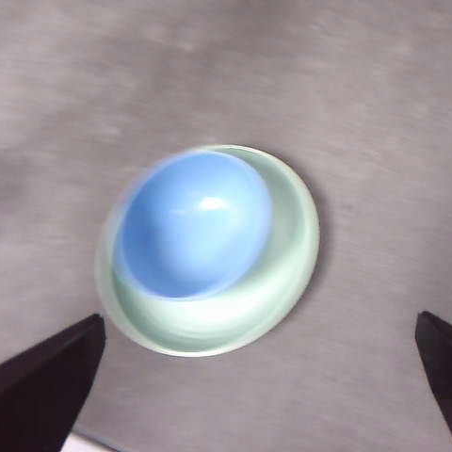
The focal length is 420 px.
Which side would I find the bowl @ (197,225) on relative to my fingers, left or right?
left
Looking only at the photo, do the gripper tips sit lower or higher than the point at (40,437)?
higher
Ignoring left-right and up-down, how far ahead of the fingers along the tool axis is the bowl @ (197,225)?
28.2 centimetres
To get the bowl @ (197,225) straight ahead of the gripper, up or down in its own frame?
down
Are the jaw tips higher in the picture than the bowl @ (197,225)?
no
